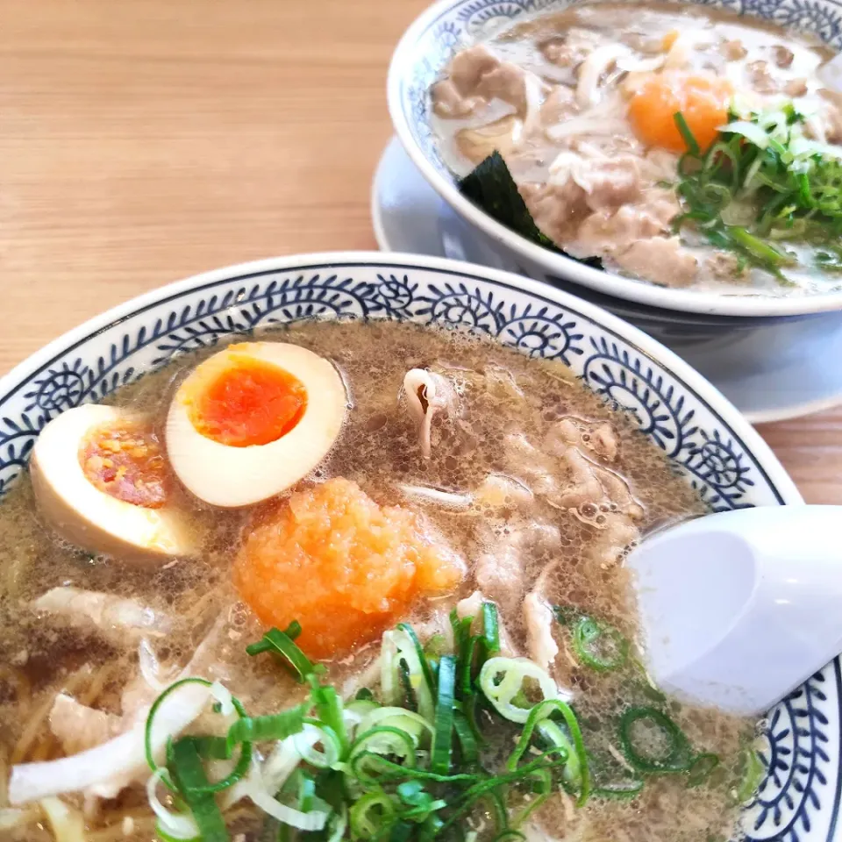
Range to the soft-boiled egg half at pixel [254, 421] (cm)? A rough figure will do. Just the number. 30
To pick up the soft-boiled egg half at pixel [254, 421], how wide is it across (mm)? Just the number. 39
